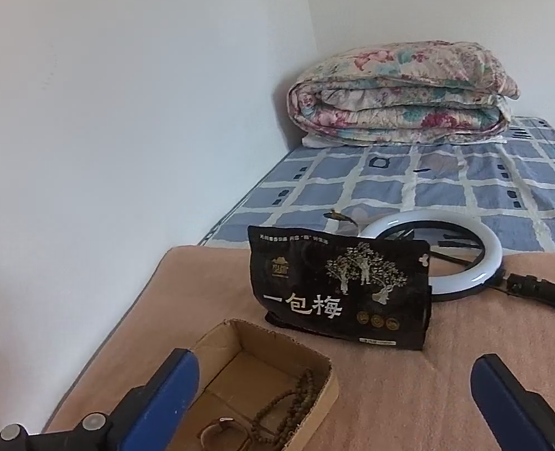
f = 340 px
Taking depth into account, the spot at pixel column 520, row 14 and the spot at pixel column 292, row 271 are 147.4 cm apart.
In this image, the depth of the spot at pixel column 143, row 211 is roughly 65.4 cm.
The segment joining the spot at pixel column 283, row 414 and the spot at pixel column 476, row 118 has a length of 100.4 cm.
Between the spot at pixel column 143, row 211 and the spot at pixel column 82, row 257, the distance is 16.7 cm.
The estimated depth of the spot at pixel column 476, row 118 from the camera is 90.8 cm.
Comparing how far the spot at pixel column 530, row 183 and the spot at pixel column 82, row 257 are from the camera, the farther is the spot at pixel column 530, row 183.
